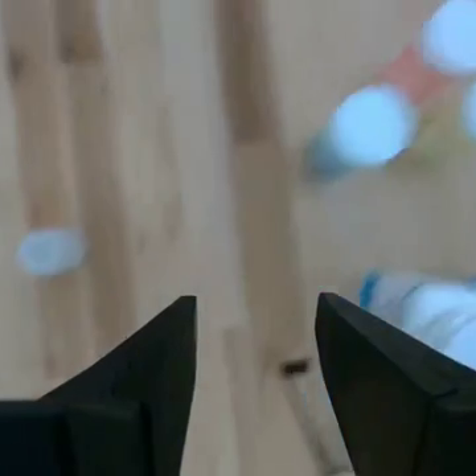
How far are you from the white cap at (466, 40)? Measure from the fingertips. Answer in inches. 4.9 inches.
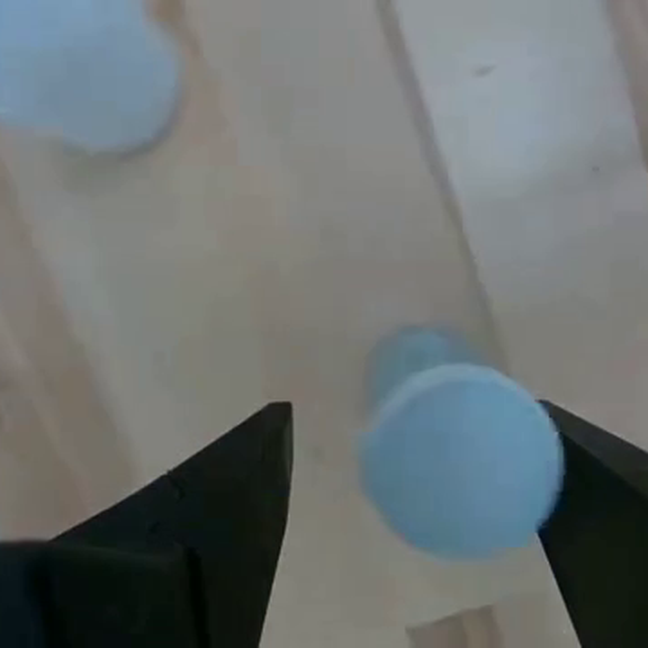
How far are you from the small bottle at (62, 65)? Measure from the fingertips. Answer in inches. 3.5 inches.
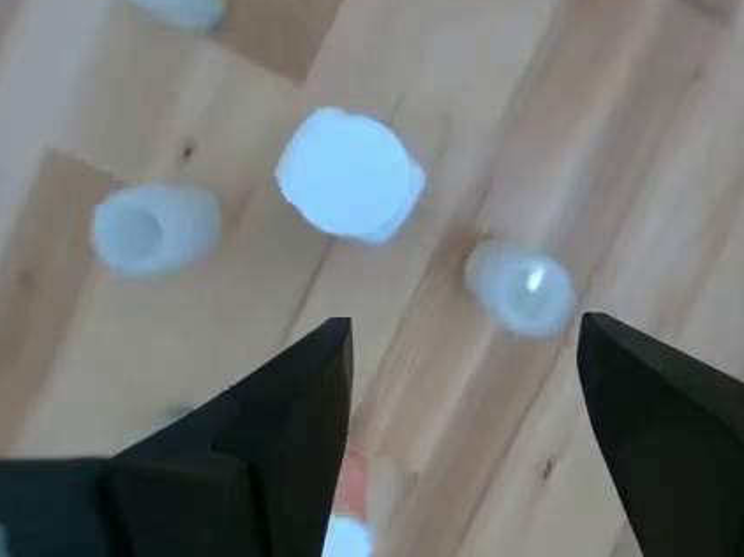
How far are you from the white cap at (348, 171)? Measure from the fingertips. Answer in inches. 3.6 inches.
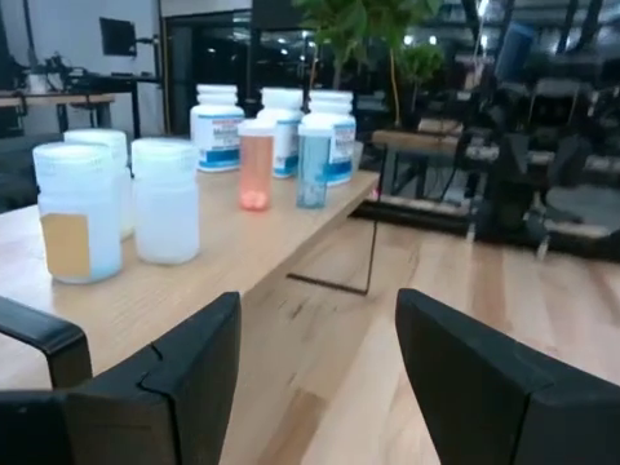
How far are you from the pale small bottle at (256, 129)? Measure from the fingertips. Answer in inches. 7.9 inches.
